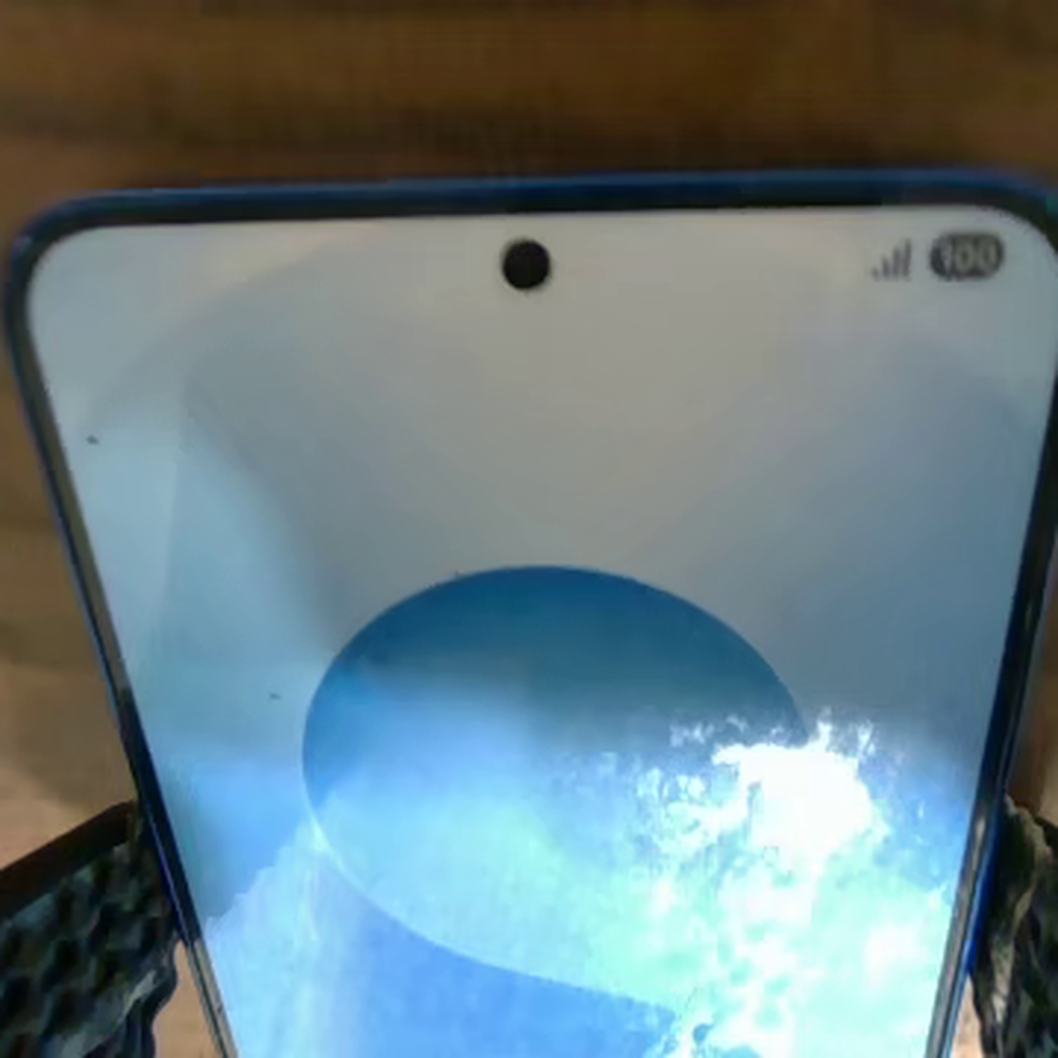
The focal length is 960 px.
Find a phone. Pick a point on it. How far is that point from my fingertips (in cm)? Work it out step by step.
Where the fingertips would meet: at (572, 868), depth ~ 9.5 cm
Phone: at (559, 465), depth ~ 6.9 cm
Forward = object depth - fingertip depth = 6.9 - 9.5 = -2.6 cm
Right of the fingertips ~ -0.1 cm
Down from the fingertips ~ -3.8 cm
Total distance = sqrt(forward**2 + right**2 + down**2) = sqrt((-2.6)**2 + (-0.1)**2 + (-3.8)**2) = 4.6 cm
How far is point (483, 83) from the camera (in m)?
0.064
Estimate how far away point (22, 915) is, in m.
0.075
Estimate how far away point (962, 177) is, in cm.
6.3
